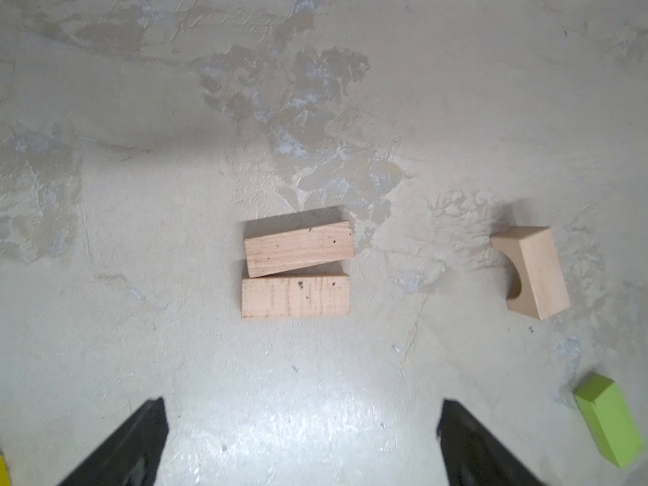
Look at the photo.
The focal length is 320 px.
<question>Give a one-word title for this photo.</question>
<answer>Blocks</answer>
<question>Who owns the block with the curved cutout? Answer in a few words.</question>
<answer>Can't tell from the photo</answer>
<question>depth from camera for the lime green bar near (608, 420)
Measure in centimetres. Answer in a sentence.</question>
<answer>The lime green bar near (608, 420) lies at roughly 26.5 centimeters from the camera.</answer>
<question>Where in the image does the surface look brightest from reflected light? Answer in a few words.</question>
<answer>At the bottom center</answer>
